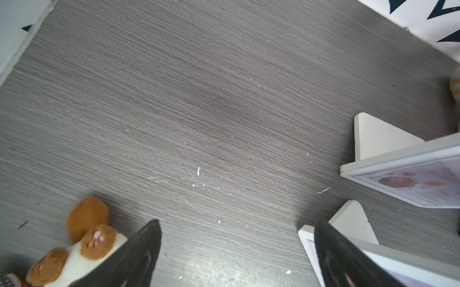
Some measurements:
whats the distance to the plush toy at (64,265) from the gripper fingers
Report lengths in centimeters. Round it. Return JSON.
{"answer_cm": 17}

